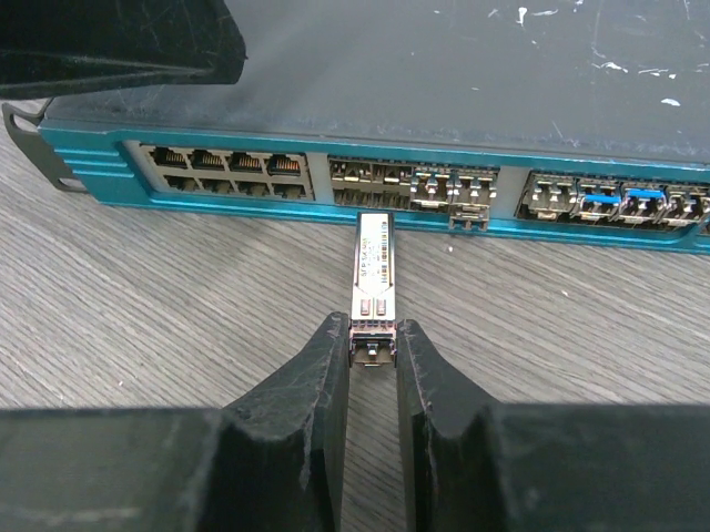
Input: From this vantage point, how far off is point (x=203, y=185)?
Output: 0.186 m.
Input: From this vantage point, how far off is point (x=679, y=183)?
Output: 0.149 m.
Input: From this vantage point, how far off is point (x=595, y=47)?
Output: 0.171 m.
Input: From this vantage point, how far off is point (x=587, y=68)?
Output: 0.165 m.
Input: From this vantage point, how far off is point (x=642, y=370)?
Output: 0.152 m.
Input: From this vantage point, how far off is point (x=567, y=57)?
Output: 0.169 m.
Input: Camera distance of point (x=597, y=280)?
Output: 0.169 m.
